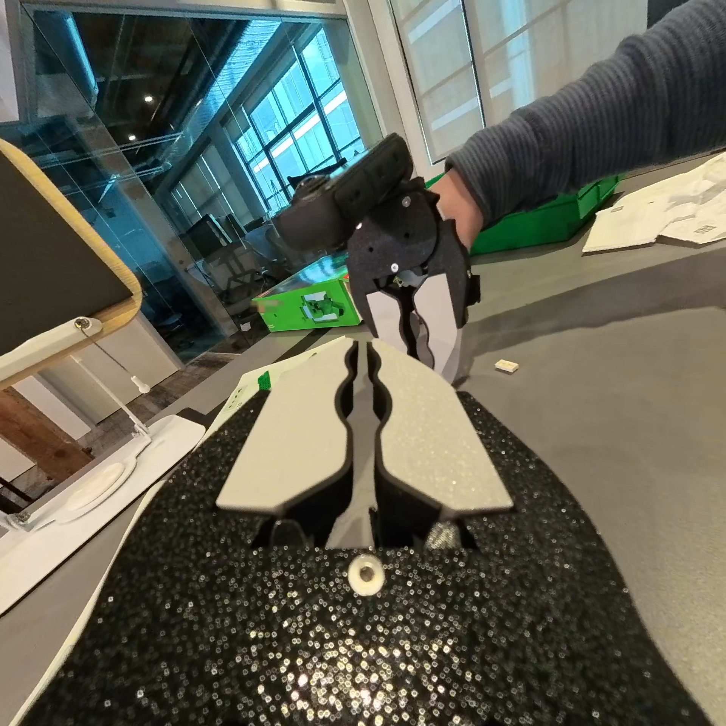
### Tell me the distance from the viewpoint to the surface at <368, 89>. (in cm) Digits only.
358.6

### How much distance separates the camera from the dark board seen at <47, 243>, in cm? Digits only.
31.9

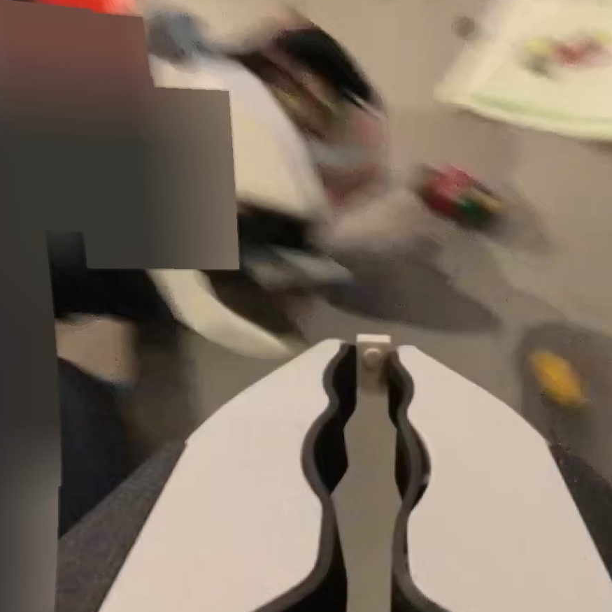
### Tell me the distance from the viewpoint to the surface at <361, 311>. (in cm) Digits only.
28.6

### How much distance separates the camera from the surface at <368, 15>, in cm? Digits only.
37.7

